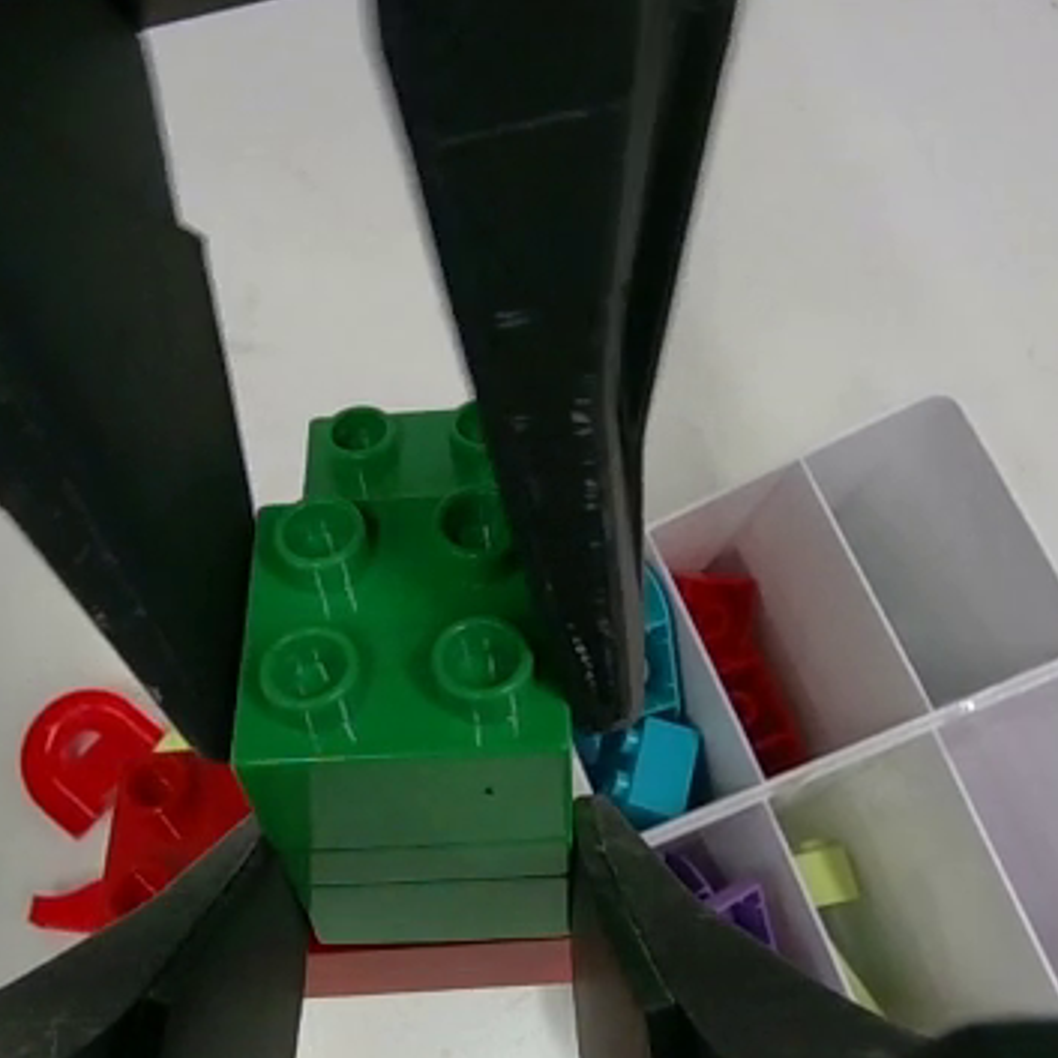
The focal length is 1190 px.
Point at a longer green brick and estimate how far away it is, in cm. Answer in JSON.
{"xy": [400, 720], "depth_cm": 11.4}
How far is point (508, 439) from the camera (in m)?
0.092
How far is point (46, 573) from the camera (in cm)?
45.4
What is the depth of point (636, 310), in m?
0.094
